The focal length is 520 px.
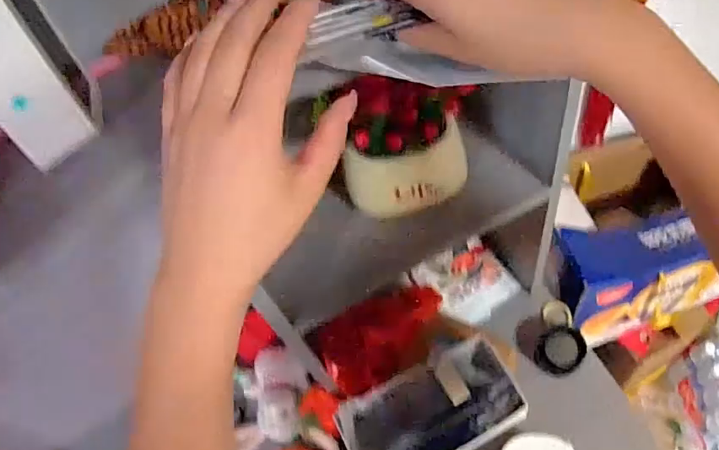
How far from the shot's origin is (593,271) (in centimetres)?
73.0

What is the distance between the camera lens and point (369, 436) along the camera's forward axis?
0.495 metres

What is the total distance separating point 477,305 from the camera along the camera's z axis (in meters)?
0.681

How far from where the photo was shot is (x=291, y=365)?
0.645 metres

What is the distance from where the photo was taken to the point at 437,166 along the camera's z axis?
0.486m

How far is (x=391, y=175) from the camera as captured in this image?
47.7 centimetres

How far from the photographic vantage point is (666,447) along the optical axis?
1090 millimetres

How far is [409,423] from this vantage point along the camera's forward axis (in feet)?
1.615

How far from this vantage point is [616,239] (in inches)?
29.13
